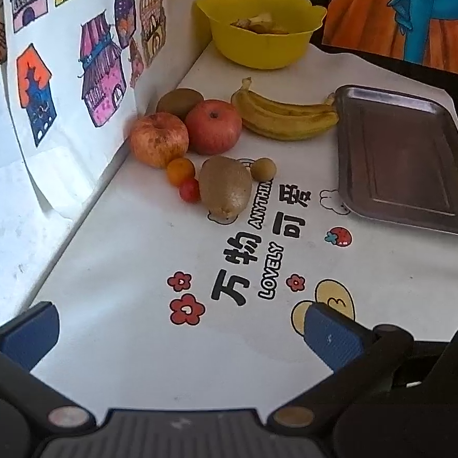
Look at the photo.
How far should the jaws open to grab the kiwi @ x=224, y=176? roughly 0.055 meters
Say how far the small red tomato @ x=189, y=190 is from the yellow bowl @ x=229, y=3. roughly 0.443 meters
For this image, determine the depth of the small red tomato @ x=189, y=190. roughly 0.412 meters
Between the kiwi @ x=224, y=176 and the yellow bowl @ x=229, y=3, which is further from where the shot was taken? the yellow bowl
